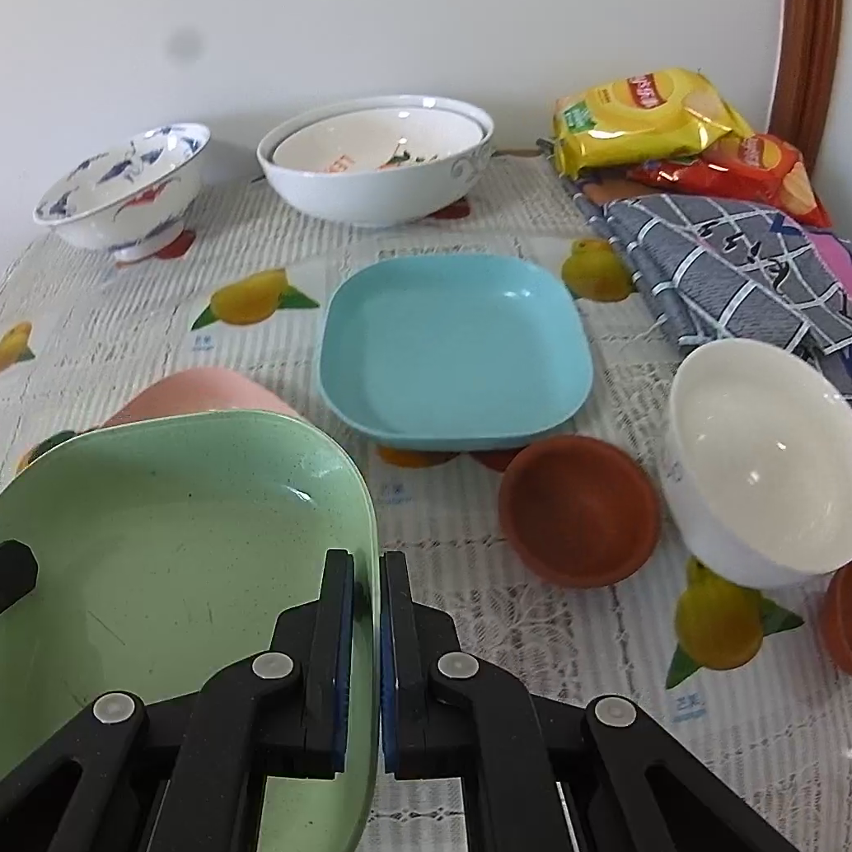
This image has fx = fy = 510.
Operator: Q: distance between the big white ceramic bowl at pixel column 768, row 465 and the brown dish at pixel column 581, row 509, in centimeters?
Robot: about 11.5 centimetres
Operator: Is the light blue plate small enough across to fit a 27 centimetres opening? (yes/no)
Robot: yes
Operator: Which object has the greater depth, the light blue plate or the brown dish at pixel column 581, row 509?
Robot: the light blue plate
